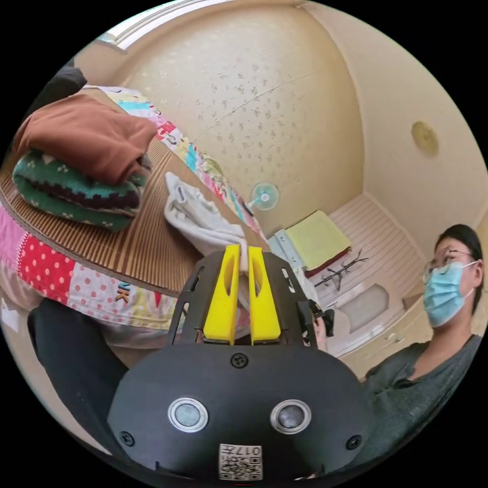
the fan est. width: 0.376 m.
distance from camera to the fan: 1.837 m.
